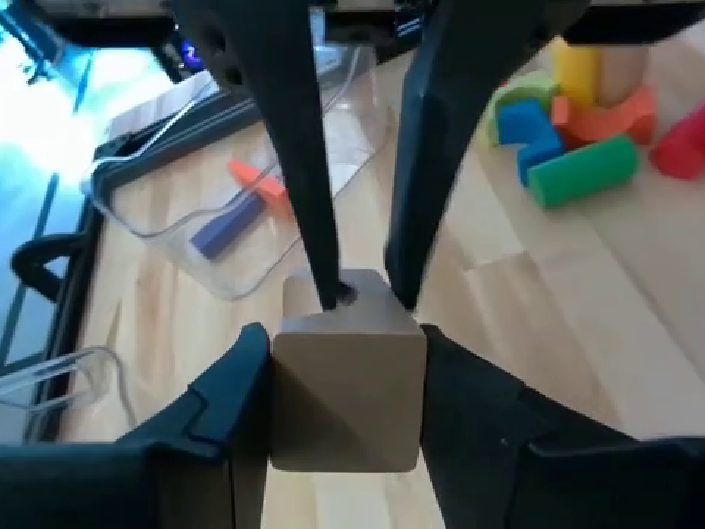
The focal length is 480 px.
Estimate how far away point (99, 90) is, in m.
3.133
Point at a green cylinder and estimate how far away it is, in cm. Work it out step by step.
Location: (598, 168)
Edge pixels: (576, 151), (591, 192)
Size in the image = √((591 - 576)² + (192 - 151)²) = 44 px
Real size ≈ 2.9 cm
Depth = focal length × real size / size in the image = 480 × 2.9 / 44 = 31.6 cm
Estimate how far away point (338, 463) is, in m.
0.095
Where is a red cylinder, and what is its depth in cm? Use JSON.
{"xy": [682, 155], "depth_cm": 29.4}
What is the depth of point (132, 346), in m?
0.431
